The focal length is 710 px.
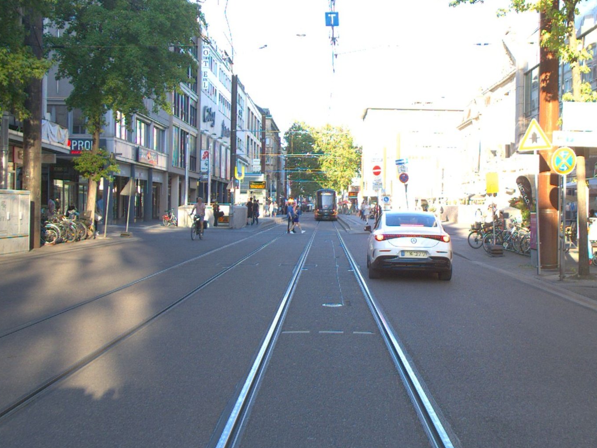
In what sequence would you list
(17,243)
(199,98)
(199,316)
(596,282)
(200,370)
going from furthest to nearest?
1. (199,98)
2. (17,243)
3. (596,282)
4. (199,316)
5. (200,370)

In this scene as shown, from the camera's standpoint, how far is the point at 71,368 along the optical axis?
6.97m

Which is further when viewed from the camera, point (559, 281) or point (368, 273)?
point (368, 273)

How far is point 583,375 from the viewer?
6.66 m

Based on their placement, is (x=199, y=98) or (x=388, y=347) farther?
(x=199, y=98)

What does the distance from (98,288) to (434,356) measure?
26.0ft

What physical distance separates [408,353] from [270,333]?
79.0 inches

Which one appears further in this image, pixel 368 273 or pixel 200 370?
pixel 368 273

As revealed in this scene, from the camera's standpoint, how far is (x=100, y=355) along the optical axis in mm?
7724

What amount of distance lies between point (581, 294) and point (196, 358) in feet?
29.0

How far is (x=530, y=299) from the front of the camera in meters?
12.3

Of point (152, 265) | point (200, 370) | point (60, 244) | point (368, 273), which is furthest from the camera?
point (60, 244)

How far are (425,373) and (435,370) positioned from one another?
0.13 metres

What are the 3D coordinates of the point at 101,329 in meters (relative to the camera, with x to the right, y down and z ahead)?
(-2.46, 1.26, 9.18)

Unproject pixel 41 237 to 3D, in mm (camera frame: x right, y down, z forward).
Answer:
(-8174, 396, 23423)

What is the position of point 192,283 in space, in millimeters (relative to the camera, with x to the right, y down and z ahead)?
(-2117, 1137, 14526)

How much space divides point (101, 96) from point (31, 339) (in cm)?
1947

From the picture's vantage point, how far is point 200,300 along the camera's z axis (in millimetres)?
11855

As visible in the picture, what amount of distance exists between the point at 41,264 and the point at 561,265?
43.5 ft

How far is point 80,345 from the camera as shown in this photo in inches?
322

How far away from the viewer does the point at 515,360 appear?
23.7 ft

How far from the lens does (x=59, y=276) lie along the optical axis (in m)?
14.9

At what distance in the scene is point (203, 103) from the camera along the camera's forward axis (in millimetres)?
76656
